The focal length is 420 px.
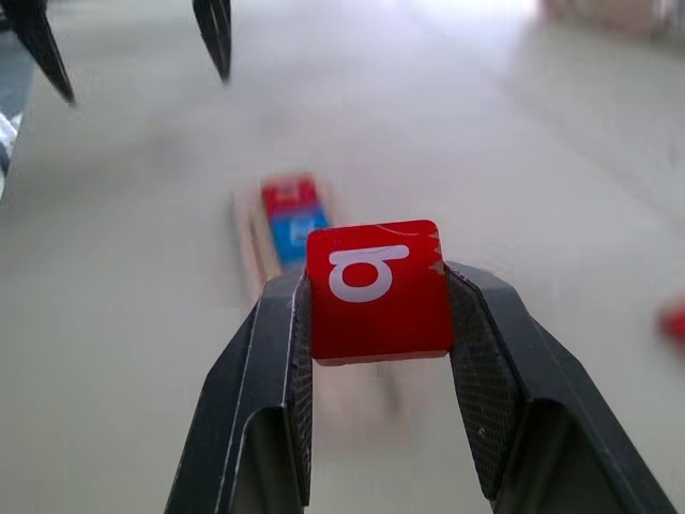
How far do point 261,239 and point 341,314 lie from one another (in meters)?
0.164

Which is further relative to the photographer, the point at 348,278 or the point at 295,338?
the point at 348,278

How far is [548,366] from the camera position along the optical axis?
0.199ft

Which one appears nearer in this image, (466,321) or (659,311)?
(466,321)

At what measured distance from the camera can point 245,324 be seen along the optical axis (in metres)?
0.071

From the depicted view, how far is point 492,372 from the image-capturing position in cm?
6.5

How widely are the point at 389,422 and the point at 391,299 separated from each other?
90 millimetres

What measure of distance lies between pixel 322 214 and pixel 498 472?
197mm

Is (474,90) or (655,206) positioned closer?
(655,206)

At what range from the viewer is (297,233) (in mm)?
237

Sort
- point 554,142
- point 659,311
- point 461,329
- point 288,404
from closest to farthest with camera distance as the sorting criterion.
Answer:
point 288,404 < point 461,329 < point 659,311 < point 554,142

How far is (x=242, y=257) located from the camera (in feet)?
0.805

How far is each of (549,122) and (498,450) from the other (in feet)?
1.057

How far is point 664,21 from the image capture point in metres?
0.361

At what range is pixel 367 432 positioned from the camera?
0.164 metres

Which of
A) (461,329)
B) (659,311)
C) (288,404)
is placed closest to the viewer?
(288,404)

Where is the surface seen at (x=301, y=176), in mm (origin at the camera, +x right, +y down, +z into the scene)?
(-24, -55, 289)

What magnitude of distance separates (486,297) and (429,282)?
0.023 metres

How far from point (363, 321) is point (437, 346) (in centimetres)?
1.7

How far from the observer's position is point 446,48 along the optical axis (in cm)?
42.4

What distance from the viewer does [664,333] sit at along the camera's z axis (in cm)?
19.4

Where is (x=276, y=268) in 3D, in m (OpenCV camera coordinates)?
(-0.034, 0.006, 0.236)

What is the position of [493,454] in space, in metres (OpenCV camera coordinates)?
(0.024, 0.031, 0.065)
